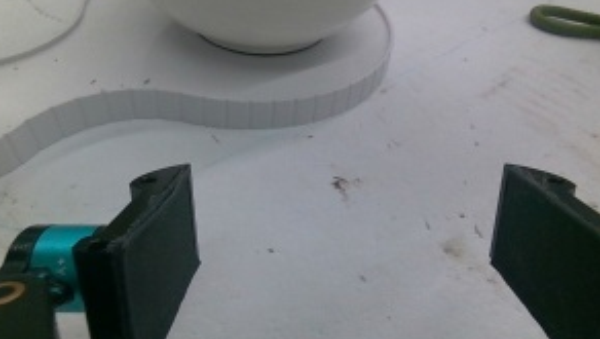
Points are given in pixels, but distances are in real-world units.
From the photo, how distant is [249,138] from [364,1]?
0.266 ft

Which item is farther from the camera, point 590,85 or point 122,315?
point 590,85

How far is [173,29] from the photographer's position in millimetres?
235

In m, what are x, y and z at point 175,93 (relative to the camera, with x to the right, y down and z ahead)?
(-0.054, -0.033, 0.198)

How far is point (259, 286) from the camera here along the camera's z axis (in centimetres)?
14.9

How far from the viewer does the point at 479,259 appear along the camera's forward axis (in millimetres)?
167

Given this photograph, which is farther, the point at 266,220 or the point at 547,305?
the point at 266,220

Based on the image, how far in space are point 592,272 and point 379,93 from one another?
0.569ft

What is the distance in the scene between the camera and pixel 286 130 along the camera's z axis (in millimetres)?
207

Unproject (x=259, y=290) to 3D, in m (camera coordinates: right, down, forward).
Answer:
(-0.013, 0.041, 0.148)

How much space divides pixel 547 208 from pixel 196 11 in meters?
0.16

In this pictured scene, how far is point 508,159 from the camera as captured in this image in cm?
21.1

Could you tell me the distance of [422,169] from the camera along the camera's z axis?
0.20 metres

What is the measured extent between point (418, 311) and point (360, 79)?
4.66 inches

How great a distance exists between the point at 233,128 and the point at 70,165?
0.223ft

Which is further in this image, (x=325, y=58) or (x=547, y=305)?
(x=325, y=58)

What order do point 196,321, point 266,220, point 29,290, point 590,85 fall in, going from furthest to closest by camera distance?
1. point 590,85
2. point 266,220
3. point 196,321
4. point 29,290

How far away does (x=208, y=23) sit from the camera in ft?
0.64

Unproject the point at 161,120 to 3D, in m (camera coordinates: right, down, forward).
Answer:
(-0.062, -0.022, 0.203)

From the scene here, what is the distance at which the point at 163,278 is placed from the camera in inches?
3.41

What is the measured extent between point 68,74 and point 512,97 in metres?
0.23

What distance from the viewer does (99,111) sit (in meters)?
0.19

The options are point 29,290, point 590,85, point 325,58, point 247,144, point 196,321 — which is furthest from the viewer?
point 590,85
